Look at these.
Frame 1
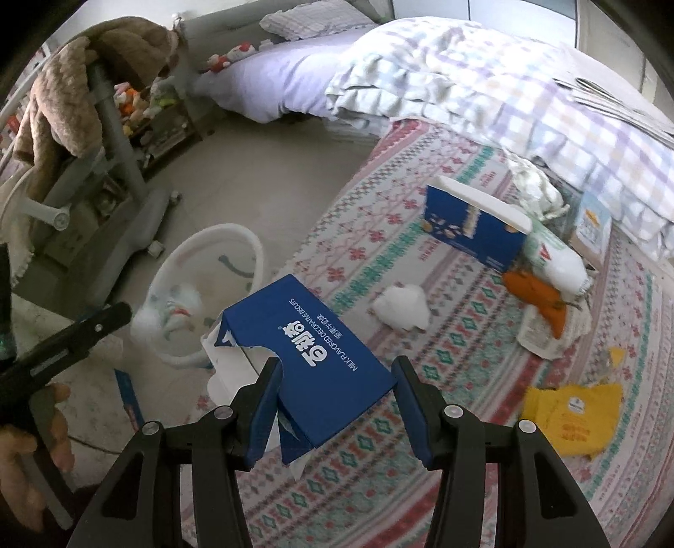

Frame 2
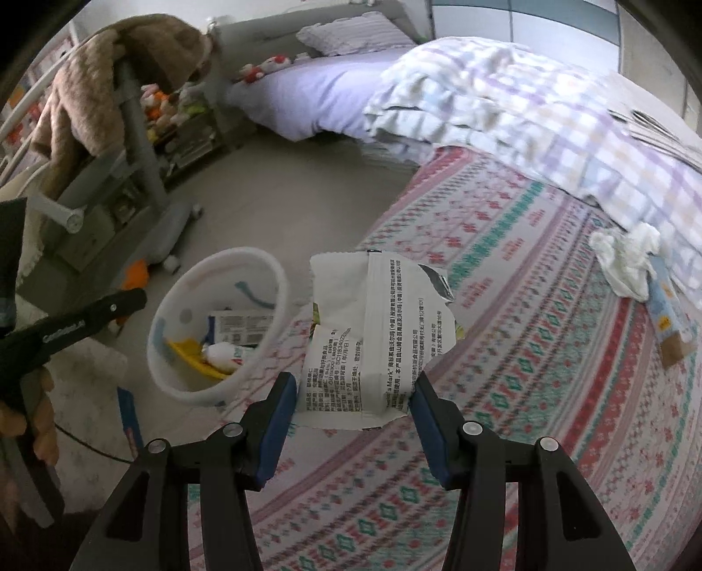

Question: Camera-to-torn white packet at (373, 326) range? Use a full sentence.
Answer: The picture puts the torn white packet at (373, 326) at a depth of 11.2cm.

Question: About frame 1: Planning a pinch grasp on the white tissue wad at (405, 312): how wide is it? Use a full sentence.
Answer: The width across the white tissue wad at (405, 312) works out to 4.5cm.

